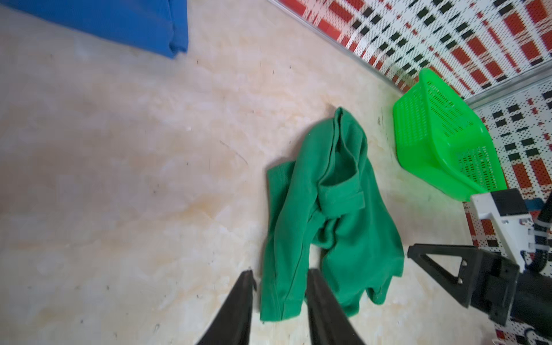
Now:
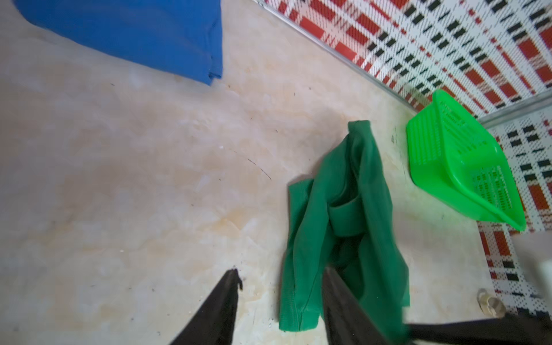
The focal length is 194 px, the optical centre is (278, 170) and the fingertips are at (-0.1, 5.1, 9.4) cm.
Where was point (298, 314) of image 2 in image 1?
[280, 304]
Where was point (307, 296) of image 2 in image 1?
[289, 285]
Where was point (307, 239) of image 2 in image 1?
[289, 225]
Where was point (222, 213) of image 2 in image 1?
[190, 200]
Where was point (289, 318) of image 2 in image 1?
[270, 308]
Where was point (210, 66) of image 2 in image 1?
[171, 36]
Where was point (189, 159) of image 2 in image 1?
[150, 142]
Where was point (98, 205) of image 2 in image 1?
[37, 195]
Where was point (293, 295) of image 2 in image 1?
[274, 284]
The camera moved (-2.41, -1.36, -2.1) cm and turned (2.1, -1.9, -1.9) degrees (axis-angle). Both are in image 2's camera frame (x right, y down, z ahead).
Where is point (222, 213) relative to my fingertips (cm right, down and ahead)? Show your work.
Same point in image 1: (190, 200)
Lens distortion: small
With the camera's turn undone = (190, 200) rotated by (-2.1, 1.9, 1.9) degrees = (196, 204)
Shift in x = 196 - 222 = -26 px
Pixels from centre = 196 - 278 = -82 px
Depth = (focal length * move right - pixels from centre * move ahead) / shift = (194 * (-2.41) - (-82) * (-2.1)) / (-26) = (-467.54 - 172.2) / (-26) = -639.74 / (-26) = 24.6 cm
Right of the camera: about -7.2 cm
Down from the camera: about 5.1 cm
Offset = (right, down, depth) - fingertips = (-7.2, 5.1, 24.6) - (-0.1, 5.1, 9.4) = (-7.1, 0.0, 15.2) cm
If I closed now, would that point be between the fingertips? no
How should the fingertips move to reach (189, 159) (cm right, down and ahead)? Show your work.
Same point in image 1: (150, 142)
Lens distortion: small
With the camera's turn undone = (150, 142) rotated by (-2.1, 1.9, 1.9) degrees = (160, 146)
Shift in x = 160 - 189 = -29 px
Pixels from centre = 160 - 278 = -118 px
Depth = (focal length * move right - pixels from centre * move ahead) / shift = (194 * (-2.41) - (-118) * (-2.1)) / (-29) = (-467.54 - 247.8) / (-29) = -715.34 / (-29) = 24.7 cm
Right of the camera = (x - centre x) * depth / focal length = (189 - 278) * 24.7 / 194 = -11.3 cm
Down from the camera = (y - centre y) * depth / focal length = (159 - 170) * 24.7 / 194 = -1.4 cm
Offset = (right, down, depth) - fingertips = (-11.3, -1.4, 24.7) - (-0.1, 5.1, 9.4) = (-11.2, -6.5, 15.3) cm
If I closed now, would that point be between the fingertips? no
